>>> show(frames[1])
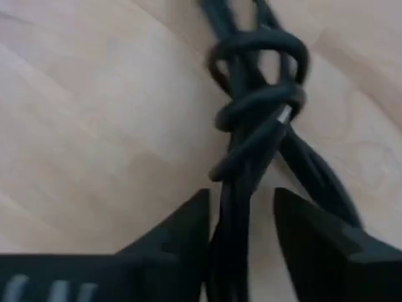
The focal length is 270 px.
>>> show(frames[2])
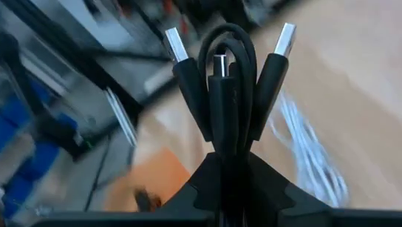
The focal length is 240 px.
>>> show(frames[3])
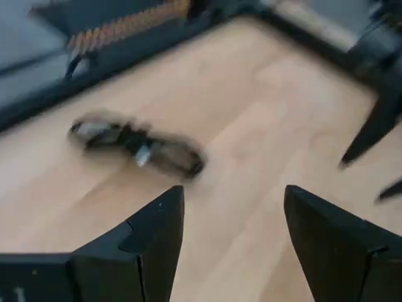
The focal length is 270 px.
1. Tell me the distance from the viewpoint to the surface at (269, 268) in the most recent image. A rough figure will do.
26 cm.
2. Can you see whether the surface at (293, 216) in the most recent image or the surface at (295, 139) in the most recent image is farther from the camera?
The surface at (295, 139) in the most recent image.
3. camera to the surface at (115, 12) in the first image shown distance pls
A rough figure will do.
11 cm.
